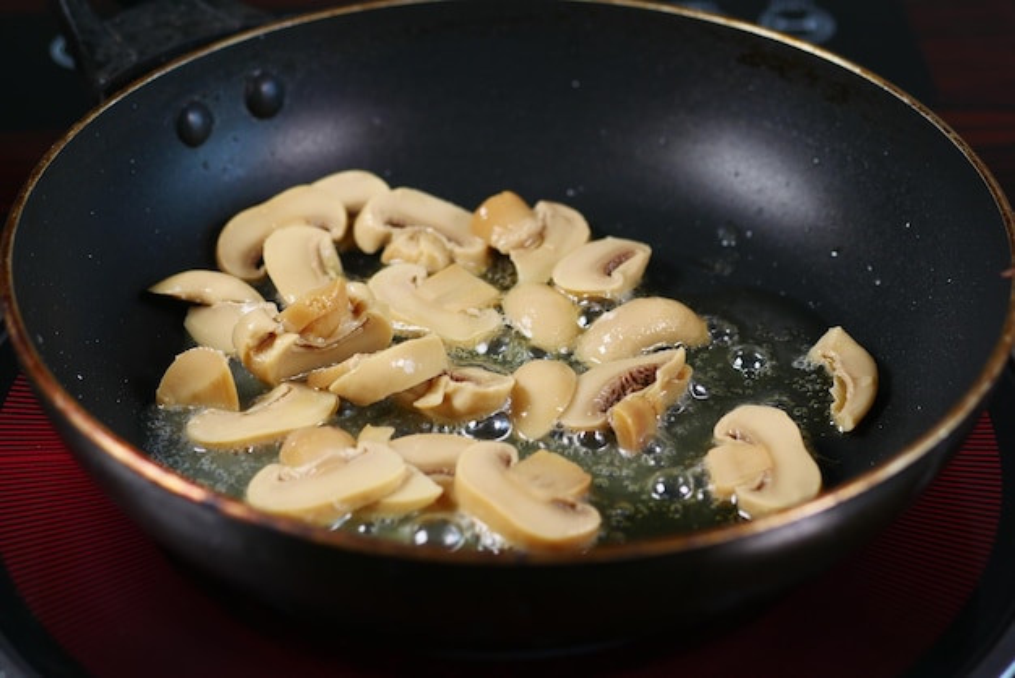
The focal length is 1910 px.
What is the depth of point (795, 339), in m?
0.538
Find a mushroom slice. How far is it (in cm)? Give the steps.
Position in the image: (328, 484)
Edges: (247, 500), (406, 467)
Size in the image = sqrt((406 - 247)**2 + (500 - 467)**2) = 162 px
Real size ~ 3.8 cm
Depth = focal length * real size / size in the image = 1910 * 3.8 / 162 = 44.8 cm
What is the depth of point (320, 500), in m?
0.442
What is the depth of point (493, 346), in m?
0.534
